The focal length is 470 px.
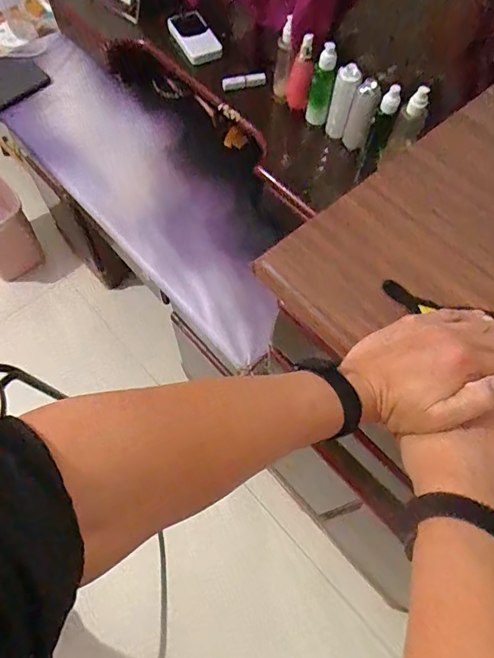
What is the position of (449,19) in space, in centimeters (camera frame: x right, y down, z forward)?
(28.9, -44.2, 66.8)

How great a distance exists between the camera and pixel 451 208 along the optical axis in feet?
1.70

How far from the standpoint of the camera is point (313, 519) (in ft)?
3.91

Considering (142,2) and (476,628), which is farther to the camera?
(142,2)

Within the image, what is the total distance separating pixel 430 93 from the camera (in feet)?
2.39

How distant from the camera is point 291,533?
46.68 inches

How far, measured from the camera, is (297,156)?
38.82 inches

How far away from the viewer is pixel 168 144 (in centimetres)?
115.1

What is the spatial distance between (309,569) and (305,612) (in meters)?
0.09

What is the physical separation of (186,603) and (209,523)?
0.606 feet

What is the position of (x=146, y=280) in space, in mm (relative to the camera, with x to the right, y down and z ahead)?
(-222, -106, 1031)

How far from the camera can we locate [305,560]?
45.75 inches

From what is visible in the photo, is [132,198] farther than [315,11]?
Yes

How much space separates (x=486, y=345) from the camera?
0.40 metres

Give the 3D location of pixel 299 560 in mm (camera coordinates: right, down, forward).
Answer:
(132, 575, 1162)

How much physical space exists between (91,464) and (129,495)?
0.091 feet

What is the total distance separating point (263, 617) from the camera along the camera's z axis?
1117 mm

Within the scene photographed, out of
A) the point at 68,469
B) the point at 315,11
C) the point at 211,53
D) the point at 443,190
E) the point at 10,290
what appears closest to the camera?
the point at 68,469

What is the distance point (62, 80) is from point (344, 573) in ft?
4.47

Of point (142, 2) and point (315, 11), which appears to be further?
point (142, 2)

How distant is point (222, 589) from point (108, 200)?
1034mm

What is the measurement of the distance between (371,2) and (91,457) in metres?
0.82

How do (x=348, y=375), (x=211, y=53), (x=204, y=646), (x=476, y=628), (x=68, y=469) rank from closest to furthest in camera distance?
(x=68, y=469) → (x=476, y=628) → (x=348, y=375) → (x=211, y=53) → (x=204, y=646)
